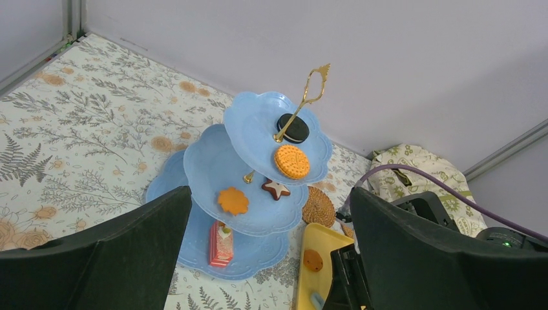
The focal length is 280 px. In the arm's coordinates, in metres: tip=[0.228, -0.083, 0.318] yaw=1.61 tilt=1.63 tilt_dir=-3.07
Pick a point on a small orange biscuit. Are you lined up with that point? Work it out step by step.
Small orange biscuit: pixel (290, 157)
Going straight down, the gripper lands: below the picture
Offset right in the picture ≈ 0.075 m
Offset up in the picture ≈ 0.148 m
Picture right, in the arm's axes = (cos(yaw), sin(yaw)) = (cos(1.61), sin(1.61)) = (-0.039, 0.999)
Picture up, in the arm's axes = (-sin(yaw), cos(yaw)) = (-0.999, -0.039)
Move = offset right × picture right + offset up × picture up = 0.075 × (-0.039, 0.999) + 0.148 × (-0.999, -0.039) = (-0.151, 0.069) m
New position = tip + move = (0.228, -0.083) + (-0.151, 0.069) = (0.077, -0.014) m
Distance to move = √((-0.151)² + 0.069²) = 0.166 m
Lined up (within 0.02 m)? 0.166 ≥ 0.02, so no
